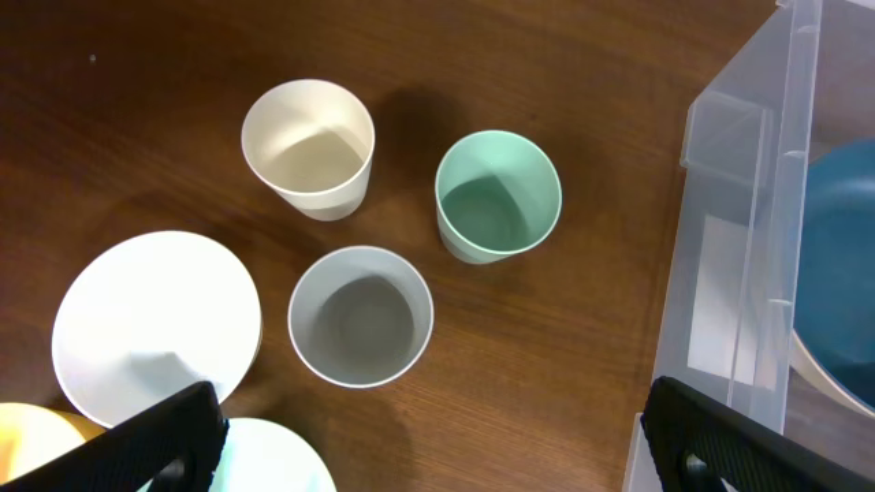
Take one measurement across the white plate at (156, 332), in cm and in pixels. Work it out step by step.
Actual size ≈ 12.0 cm
Opposite edges: (52, 347), (257, 300)
Size in the image = √((257 - 52)² + (347 - 300)²) = 210 px
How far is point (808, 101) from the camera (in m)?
0.23
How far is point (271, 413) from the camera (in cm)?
30.5
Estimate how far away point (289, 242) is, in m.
0.34
